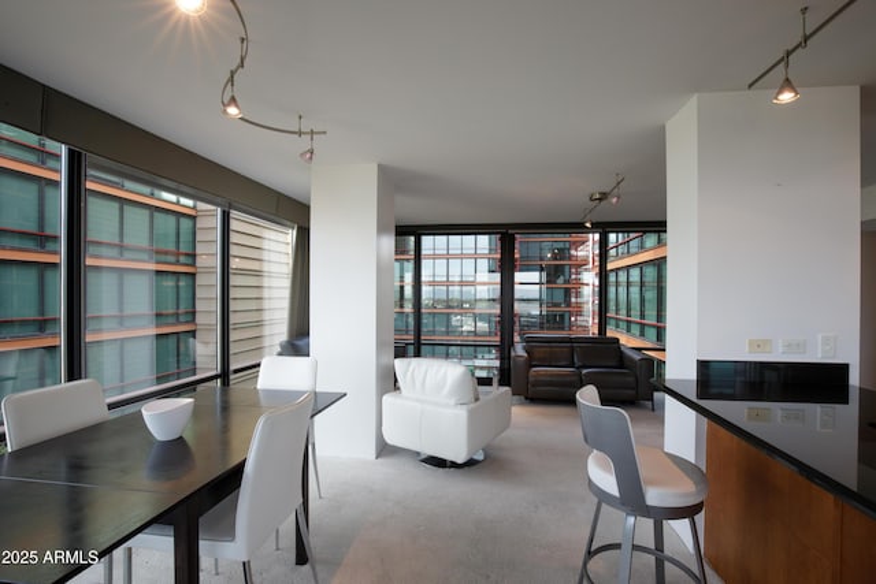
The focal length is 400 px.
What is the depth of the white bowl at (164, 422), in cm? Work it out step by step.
Endpoints: (140, 410), (193, 410)
True size ≈ 21.7 cm
Size in the image = 193 − 140 = 53 px
Distance from the camera = focal length × true size / size in the image = 400 × 21.7 / 53 = 163.8 cm
